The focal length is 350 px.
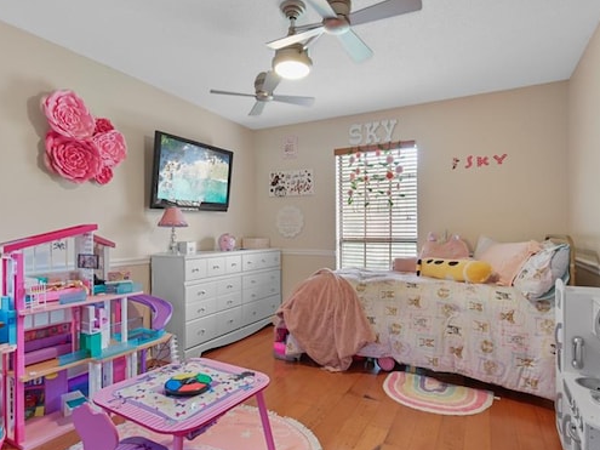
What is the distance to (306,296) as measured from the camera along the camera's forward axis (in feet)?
9.76

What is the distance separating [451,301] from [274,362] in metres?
1.58

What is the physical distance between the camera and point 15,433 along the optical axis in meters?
1.87

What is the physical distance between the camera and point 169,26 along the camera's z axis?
2.37 meters

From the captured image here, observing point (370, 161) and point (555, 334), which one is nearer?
point (555, 334)

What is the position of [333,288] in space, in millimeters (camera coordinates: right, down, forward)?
(283, 531, 2925)

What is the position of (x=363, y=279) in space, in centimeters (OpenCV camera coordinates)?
(54, 47, 301)

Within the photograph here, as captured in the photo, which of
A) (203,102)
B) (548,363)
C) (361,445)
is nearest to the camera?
(361,445)

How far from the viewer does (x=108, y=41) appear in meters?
2.57

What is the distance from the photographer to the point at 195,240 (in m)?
3.84

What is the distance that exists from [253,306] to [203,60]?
2538 millimetres

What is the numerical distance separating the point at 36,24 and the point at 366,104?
2.90 metres

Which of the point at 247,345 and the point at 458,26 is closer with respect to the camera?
the point at 458,26

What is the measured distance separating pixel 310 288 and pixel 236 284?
1.07 m

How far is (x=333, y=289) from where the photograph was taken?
292 centimetres

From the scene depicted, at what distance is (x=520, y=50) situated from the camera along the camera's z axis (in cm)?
275

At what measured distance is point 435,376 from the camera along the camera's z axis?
109 inches

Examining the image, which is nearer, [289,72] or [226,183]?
[289,72]

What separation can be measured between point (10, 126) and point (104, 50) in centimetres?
87

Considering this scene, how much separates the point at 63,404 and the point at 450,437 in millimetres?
2404

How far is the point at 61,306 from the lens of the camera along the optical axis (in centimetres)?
203

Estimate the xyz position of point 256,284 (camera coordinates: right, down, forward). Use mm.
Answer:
(-508, 695, 4064)

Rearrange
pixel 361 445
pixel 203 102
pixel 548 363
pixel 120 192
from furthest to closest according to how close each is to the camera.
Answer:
1. pixel 203 102
2. pixel 120 192
3. pixel 548 363
4. pixel 361 445
